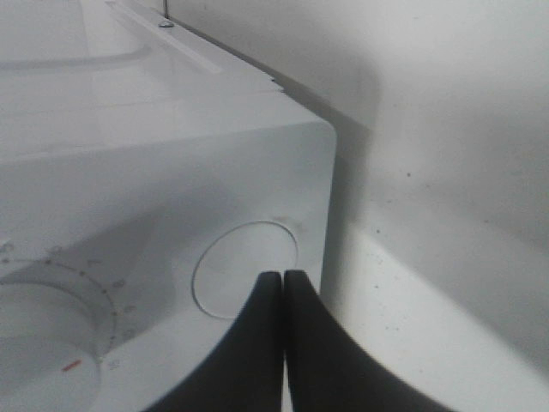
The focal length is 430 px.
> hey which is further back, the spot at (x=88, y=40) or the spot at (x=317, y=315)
spot at (x=88, y=40)
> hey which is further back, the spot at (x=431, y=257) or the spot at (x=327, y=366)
spot at (x=431, y=257)
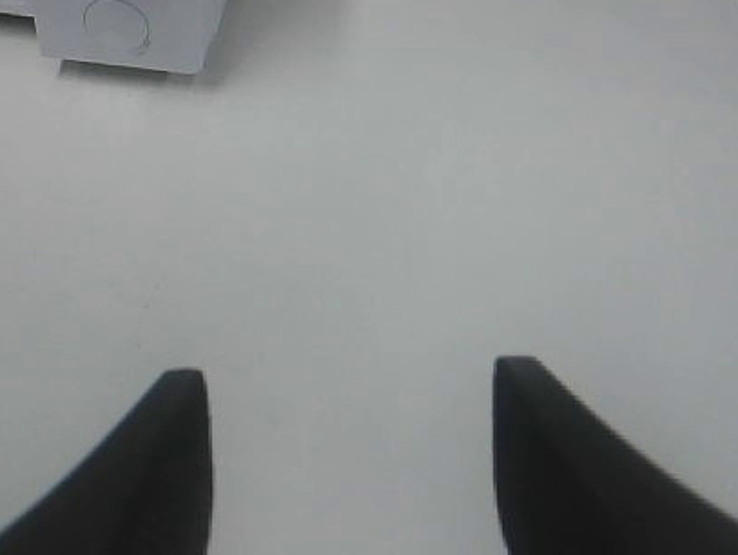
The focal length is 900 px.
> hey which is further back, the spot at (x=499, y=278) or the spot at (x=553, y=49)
spot at (x=553, y=49)
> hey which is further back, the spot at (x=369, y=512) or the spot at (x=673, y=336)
spot at (x=673, y=336)
